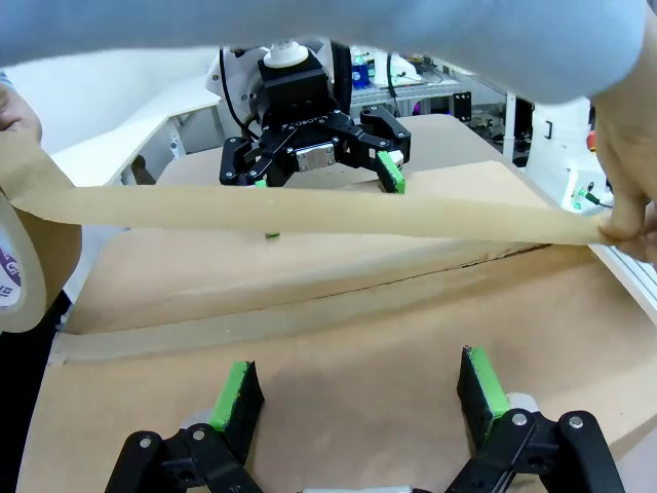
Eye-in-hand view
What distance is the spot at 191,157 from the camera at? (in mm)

Looks like 712 millimeters.

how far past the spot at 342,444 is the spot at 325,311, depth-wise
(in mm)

I'd say 61 millimeters.

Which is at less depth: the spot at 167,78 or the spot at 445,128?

Pretty sure it's the spot at 445,128.

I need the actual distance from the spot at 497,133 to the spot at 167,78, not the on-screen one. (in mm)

About 2655 millimeters.

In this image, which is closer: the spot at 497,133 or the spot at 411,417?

The spot at 411,417, I think.

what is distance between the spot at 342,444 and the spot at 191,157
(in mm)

Around 704 millimeters, point to point.

